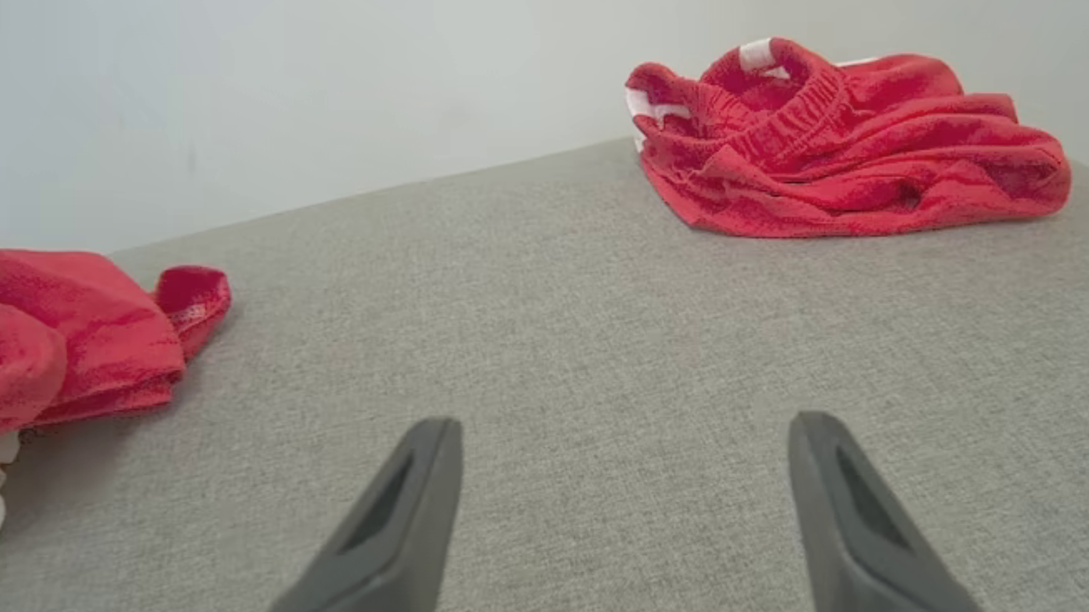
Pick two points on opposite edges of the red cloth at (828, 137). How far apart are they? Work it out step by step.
Real size ≈ 18.1 cm
Edge pixels: (642, 137), (1053, 137)
Apparent size = 1053 − 642 = 411 px
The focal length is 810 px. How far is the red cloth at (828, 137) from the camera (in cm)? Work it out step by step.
Distance = focal length × real size / apparent size = 810 × 18.1 / 411 = 35.7 cm
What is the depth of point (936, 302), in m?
0.283
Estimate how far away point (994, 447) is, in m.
0.226
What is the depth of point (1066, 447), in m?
0.224
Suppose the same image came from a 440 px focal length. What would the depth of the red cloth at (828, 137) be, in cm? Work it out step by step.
Distance = focal length × real size / apparent size = 440 × 18.1 / 411 = 19.4 cm
